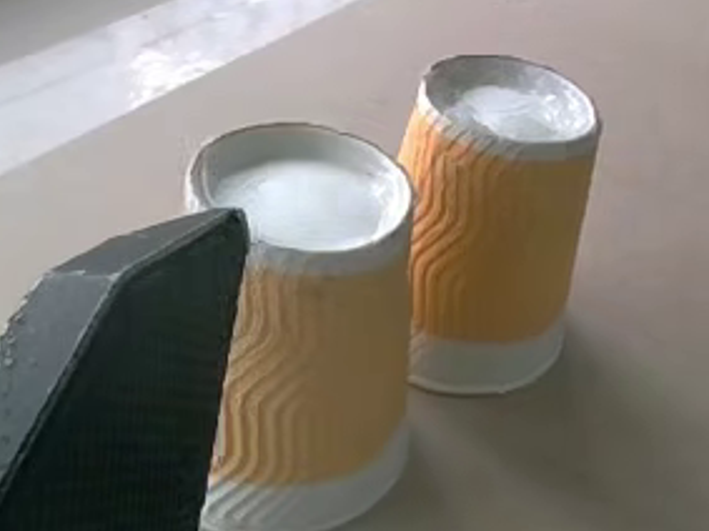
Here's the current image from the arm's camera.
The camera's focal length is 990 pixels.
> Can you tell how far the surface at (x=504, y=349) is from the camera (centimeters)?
It's about 29.9 cm away.
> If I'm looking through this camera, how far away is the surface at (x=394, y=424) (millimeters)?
I'd say 265 mm.
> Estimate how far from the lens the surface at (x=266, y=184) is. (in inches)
Somewhere near 9.4 in.
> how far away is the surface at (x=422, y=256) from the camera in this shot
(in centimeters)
The surface at (x=422, y=256) sits about 28.1 cm away.
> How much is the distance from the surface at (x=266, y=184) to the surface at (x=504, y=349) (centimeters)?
~9.9 cm
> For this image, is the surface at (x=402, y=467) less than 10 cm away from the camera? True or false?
False
